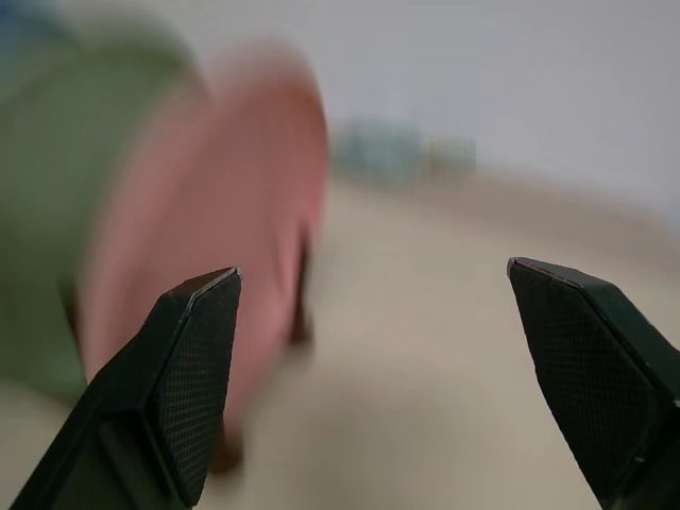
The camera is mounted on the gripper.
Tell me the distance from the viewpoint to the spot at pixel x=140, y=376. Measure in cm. Roughly 6.0 centimetres
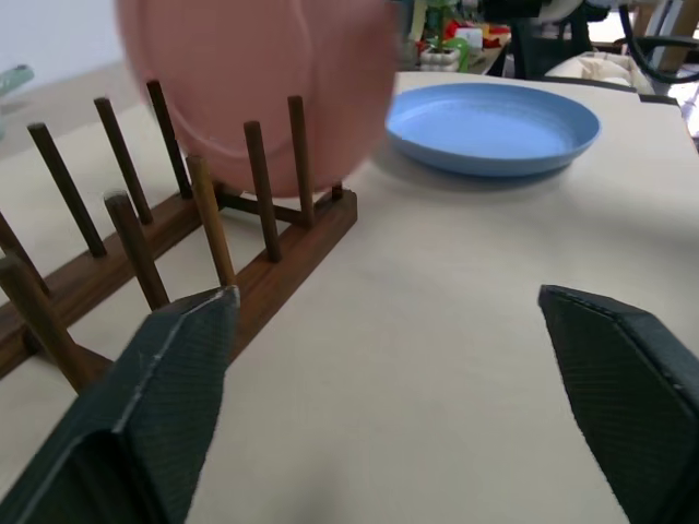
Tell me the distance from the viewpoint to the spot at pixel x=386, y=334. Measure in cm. Roughly 21.5 centimetres
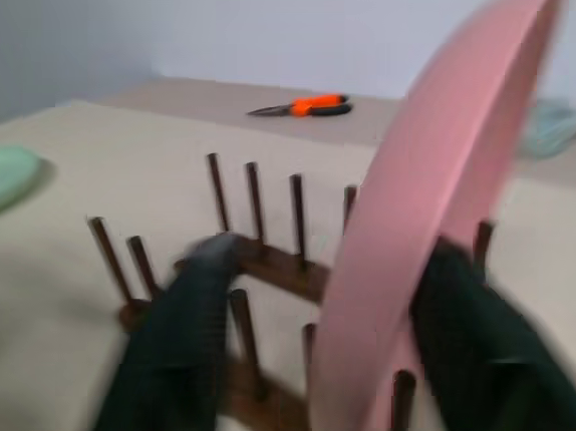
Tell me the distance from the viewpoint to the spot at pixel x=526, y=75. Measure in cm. Roughly 17.2 centimetres
